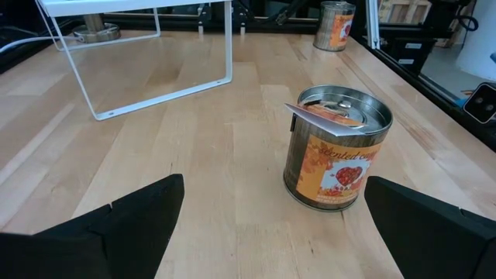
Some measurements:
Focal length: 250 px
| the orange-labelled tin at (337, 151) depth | 186 mm |
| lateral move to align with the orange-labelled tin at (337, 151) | Right by 54 mm |
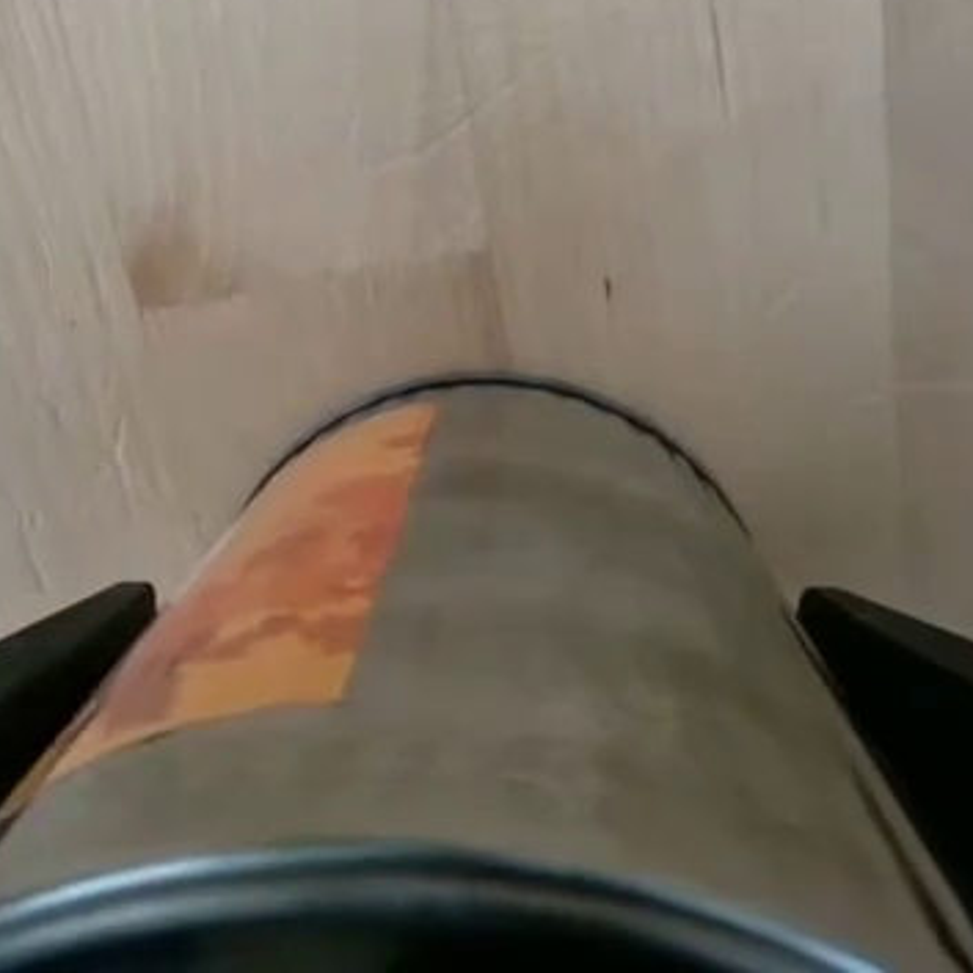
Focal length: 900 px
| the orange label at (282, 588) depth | 75 mm |
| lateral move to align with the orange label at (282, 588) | Left by 21 mm |
